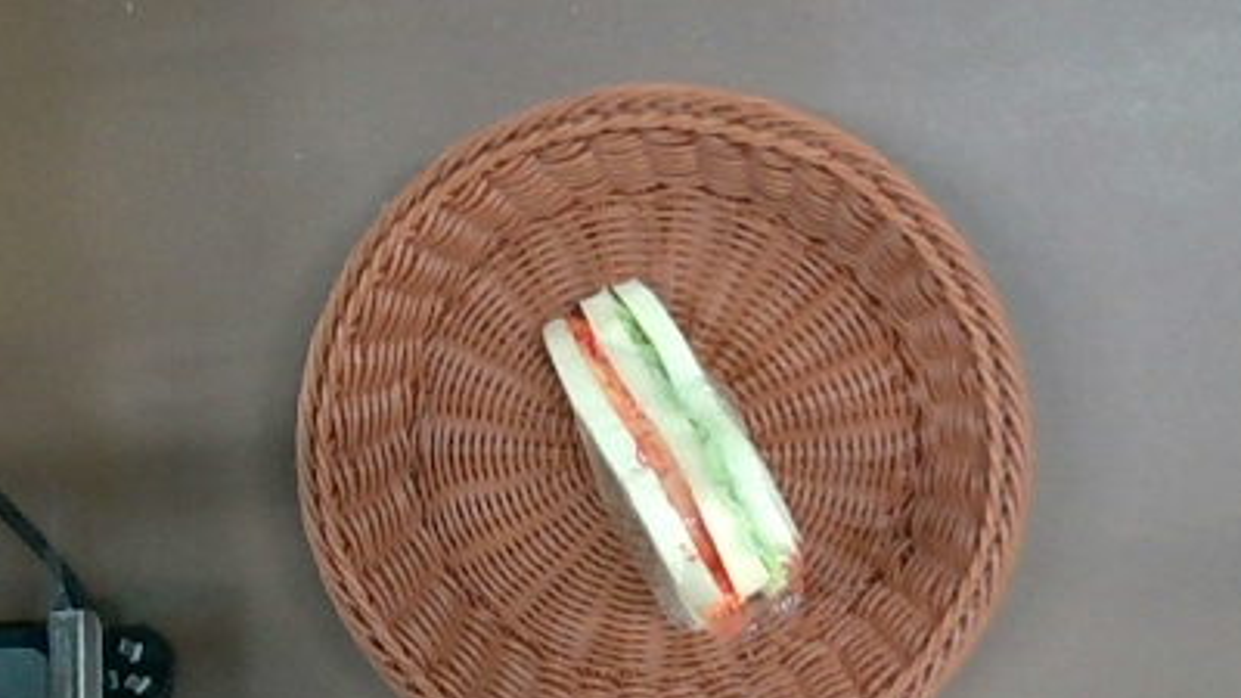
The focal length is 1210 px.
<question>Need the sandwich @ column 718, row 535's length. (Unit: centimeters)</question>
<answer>14.6</answer>
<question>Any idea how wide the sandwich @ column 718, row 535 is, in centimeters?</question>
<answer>5.8</answer>
